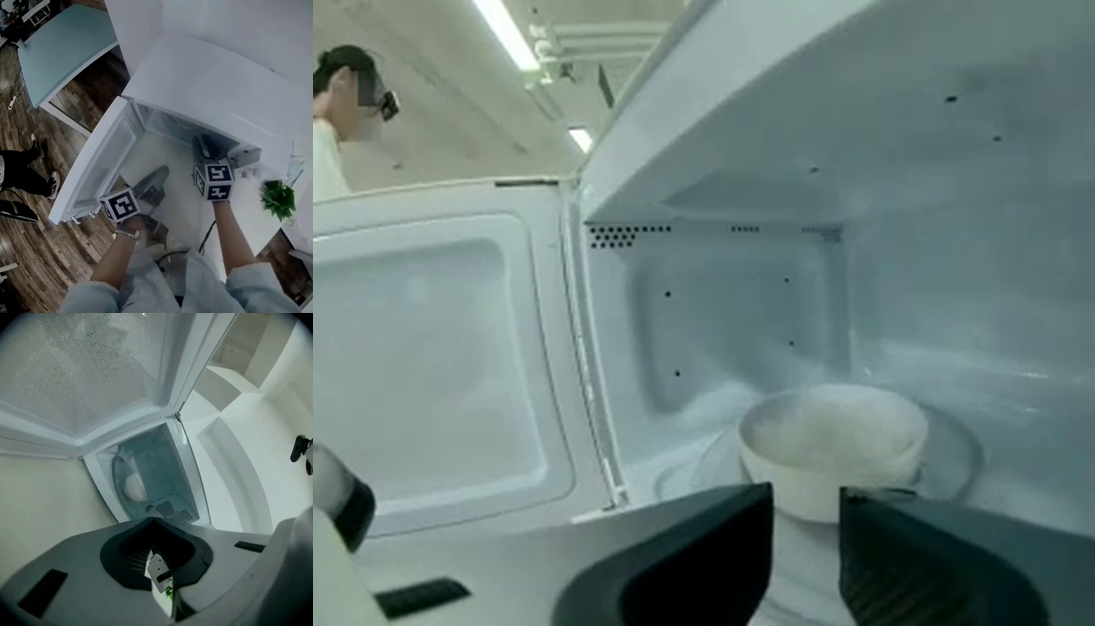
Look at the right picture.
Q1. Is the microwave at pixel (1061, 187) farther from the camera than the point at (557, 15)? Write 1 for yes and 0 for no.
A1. 0

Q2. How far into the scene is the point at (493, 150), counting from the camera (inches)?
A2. ~155.7 inches

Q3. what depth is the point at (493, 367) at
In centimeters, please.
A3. ~23.3 centimeters

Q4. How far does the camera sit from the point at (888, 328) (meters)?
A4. ~0.329 meters

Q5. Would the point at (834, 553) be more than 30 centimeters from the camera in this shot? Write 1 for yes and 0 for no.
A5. 0

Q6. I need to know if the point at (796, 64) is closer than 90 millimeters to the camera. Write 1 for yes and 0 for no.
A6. 1

